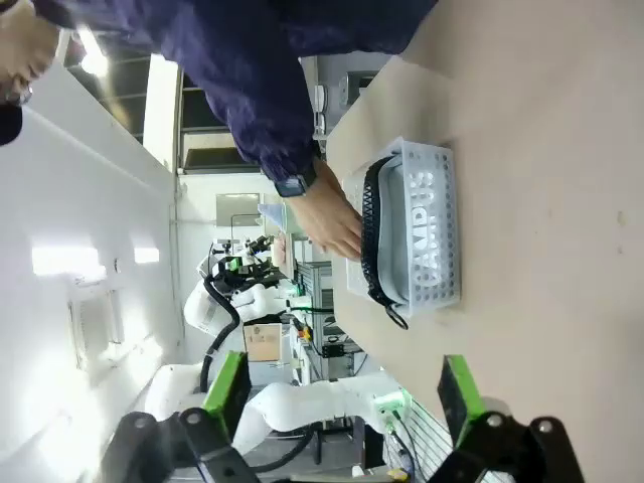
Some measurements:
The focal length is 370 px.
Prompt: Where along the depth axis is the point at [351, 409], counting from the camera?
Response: around 101.3cm

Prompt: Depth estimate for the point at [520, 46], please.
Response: around 26.5cm

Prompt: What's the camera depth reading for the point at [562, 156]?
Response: around 24.8cm

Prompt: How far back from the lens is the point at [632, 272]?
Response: around 18.7cm

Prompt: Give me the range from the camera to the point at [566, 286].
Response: around 26.1cm

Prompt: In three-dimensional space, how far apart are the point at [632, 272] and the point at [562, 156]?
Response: around 11.3cm

